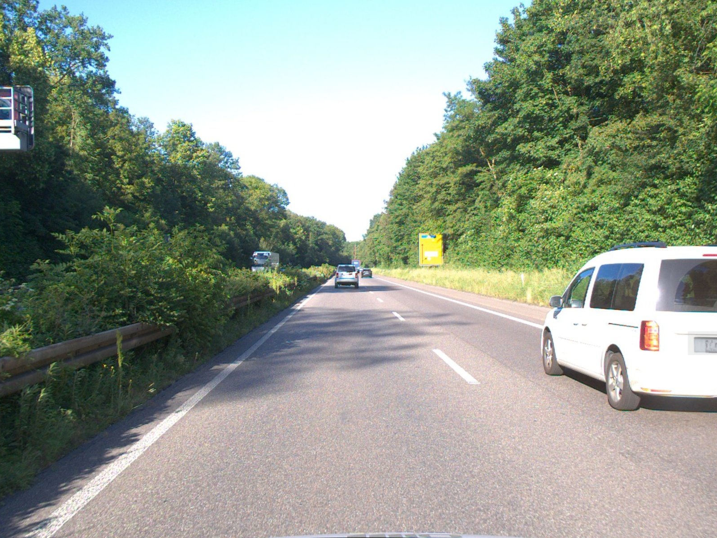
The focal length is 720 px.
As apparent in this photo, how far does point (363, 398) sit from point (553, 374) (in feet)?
11.5

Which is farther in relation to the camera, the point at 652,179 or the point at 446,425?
the point at 652,179

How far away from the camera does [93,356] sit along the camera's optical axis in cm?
790

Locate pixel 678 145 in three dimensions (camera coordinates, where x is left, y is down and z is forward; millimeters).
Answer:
(-11333, -4169, 25500)

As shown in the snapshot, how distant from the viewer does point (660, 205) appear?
2710cm

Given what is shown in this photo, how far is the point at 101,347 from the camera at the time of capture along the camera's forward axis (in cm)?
834

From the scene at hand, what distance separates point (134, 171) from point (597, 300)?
76.0 meters

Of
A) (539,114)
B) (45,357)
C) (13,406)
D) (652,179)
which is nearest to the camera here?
(13,406)

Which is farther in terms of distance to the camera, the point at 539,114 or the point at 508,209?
the point at 508,209

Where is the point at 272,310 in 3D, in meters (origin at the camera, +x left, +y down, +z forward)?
(2.88, 1.30, 24.20)

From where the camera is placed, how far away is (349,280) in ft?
178

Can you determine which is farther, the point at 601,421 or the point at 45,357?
the point at 601,421

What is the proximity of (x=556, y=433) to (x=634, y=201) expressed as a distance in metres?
25.7

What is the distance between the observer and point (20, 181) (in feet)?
148

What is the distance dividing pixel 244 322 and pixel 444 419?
11.2 metres

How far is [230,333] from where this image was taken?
49.9 feet

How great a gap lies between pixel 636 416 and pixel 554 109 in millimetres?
42640

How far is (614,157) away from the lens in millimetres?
36984

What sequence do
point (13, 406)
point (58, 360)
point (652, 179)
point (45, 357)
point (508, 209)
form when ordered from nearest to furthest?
1. point (13, 406)
2. point (45, 357)
3. point (58, 360)
4. point (652, 179)
5. point (508, 209)

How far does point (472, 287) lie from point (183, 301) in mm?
38905

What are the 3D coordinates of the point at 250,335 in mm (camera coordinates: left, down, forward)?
(2430, 1436, 16370)

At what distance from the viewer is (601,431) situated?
693 centimetres

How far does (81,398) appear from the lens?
22.4 ft
